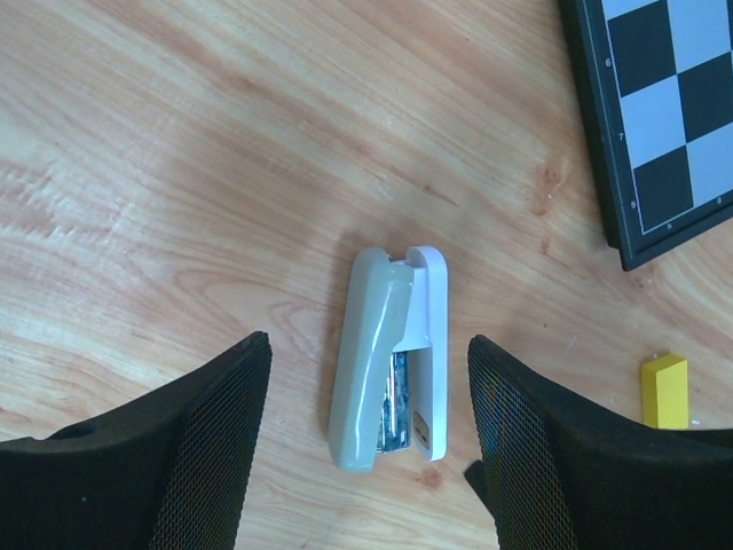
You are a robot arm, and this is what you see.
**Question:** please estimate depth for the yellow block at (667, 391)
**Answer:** About 29.9 cm from the camera.

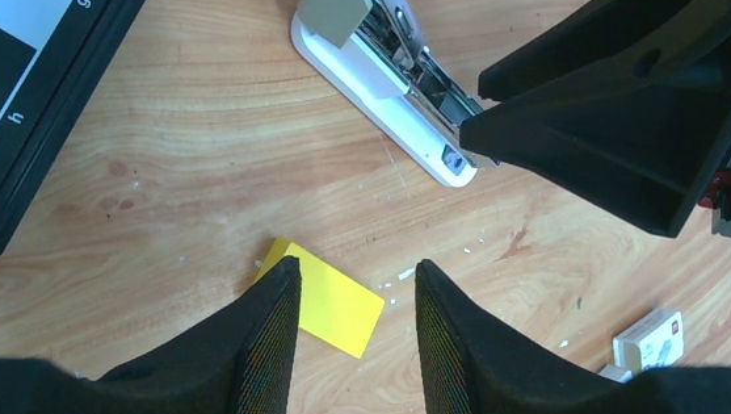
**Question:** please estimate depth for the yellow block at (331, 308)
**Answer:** About 20.8 cm from the camera.

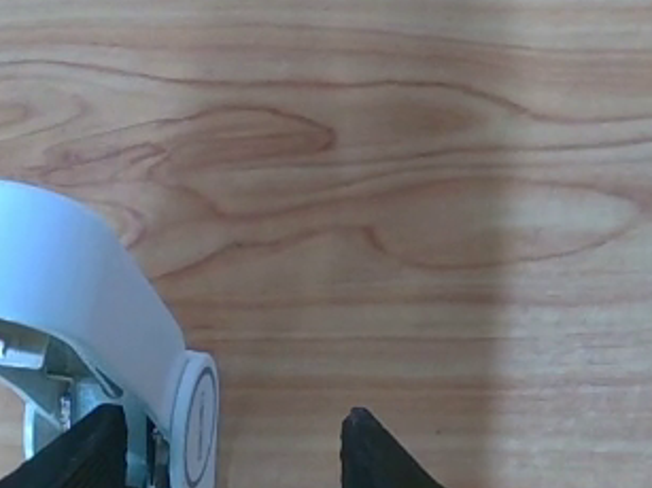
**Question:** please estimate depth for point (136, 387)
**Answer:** About 13.0 cm from the camera.

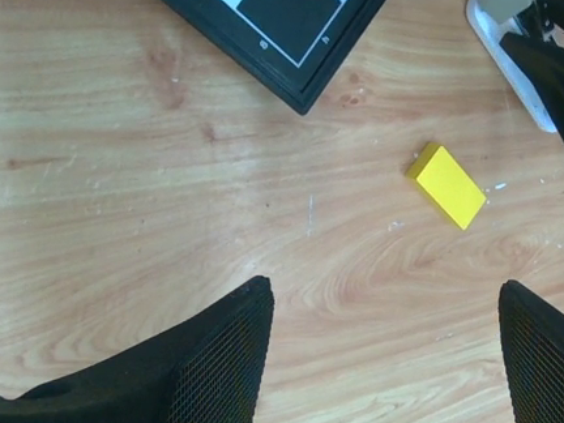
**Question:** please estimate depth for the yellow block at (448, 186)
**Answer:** About 30.7 cm from the camera.

